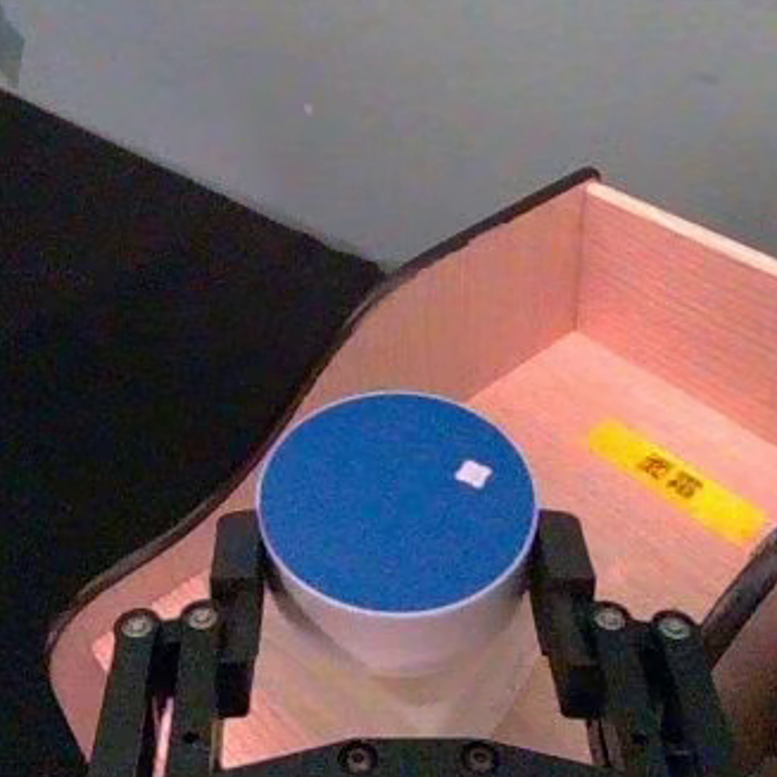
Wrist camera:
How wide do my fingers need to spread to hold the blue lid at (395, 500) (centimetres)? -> 4.5cm
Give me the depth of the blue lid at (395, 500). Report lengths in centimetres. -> 15.4cm
